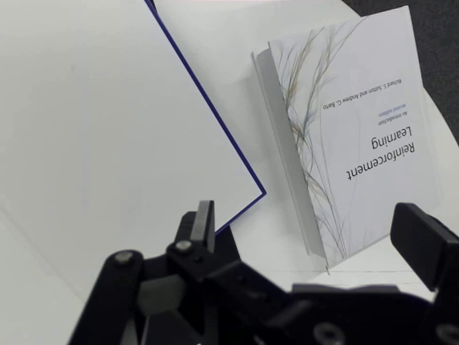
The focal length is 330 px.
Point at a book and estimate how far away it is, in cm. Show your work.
Pixel: (339, 73)
Endpoints: (328, 25), (386, 235)
Size in the image = sqrt((386 - 328)^2 + (235 - 25)^2) = 218 px
Physical size ≈ 23.7 cm
Distance from the camera = focal length * physical size / size in the image = 330 * 23.7 / 218 = 35.9 cm
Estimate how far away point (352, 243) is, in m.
0.36
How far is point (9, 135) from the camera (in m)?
0.25
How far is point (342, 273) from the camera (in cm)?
40.8
